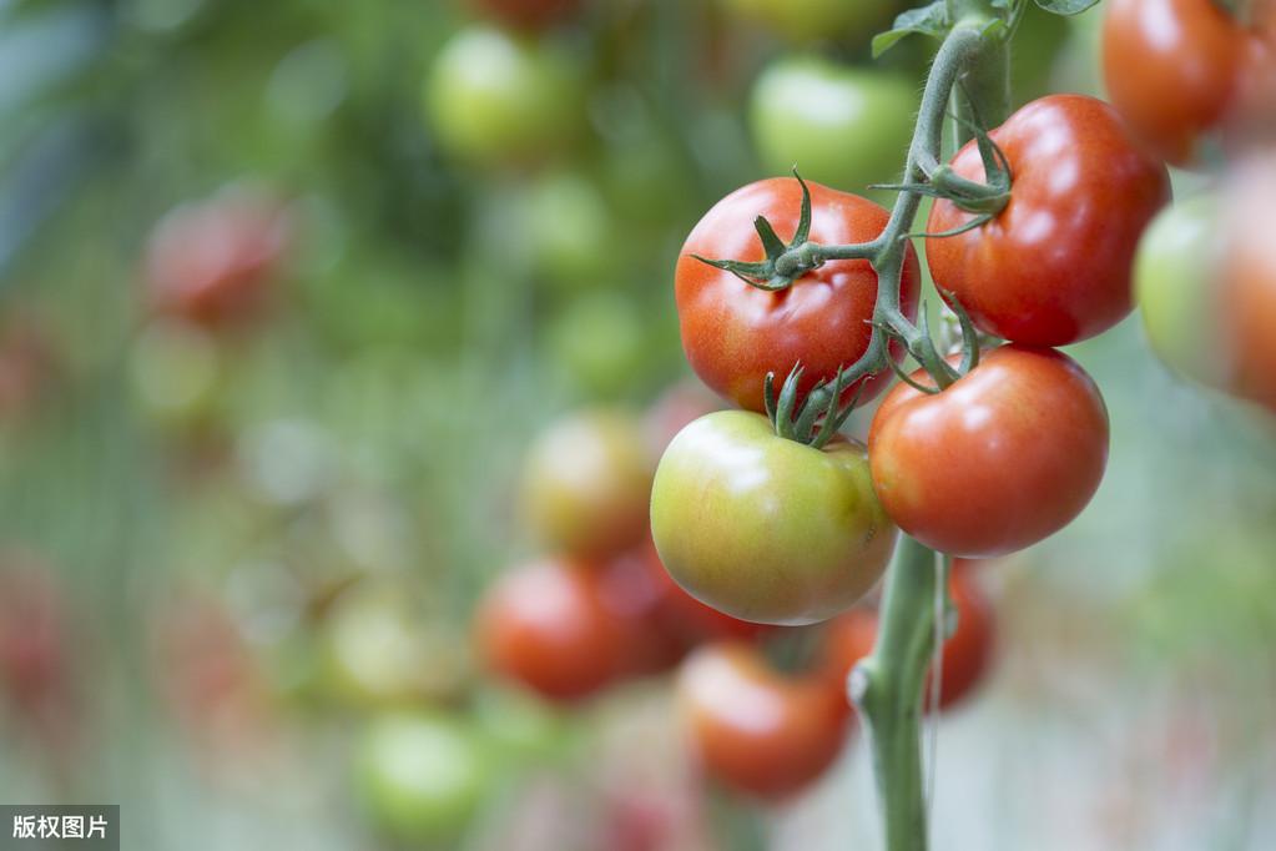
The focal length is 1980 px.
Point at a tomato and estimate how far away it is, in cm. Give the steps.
Pixel: (1052, 225)
Edges: (995, 335), (1110, 107)
Span in pixels = sqrt((1110 - 995)^2 + (335 - 107)^2) = 255 px
Actual span: about 7.0 cm
Depth = focal length * actual span / span in pixels = 1980 * 7.0 / 255 = 54.4 cm
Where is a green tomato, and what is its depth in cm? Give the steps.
Pixel: (768, 520)
Edges: (656, 474), (883, 569)
Span in pixels = sqrt((883 - 656)^2 + (569 - 474)^2) = 246 px
Actual span: about 7.1 cm
Depth = focal length * actual span / span in pixels = 1980 * 7.1 / 246 = 57.1 cm
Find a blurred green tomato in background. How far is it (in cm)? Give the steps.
Pixel: (1183, 288)
Edges: (1178, 202), (1190, 378)
Span in pixels = sqrt((1190 - 1178)^2 + (378 - 202)^2) = 176 px
Actual span: about 4.4 cm
Depth = focal length * actual span / span in pixels = 1980 * 4.4 / 176 = 49.5 cm
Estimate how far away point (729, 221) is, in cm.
59.2
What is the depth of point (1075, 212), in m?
0.540
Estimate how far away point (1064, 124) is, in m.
0.546
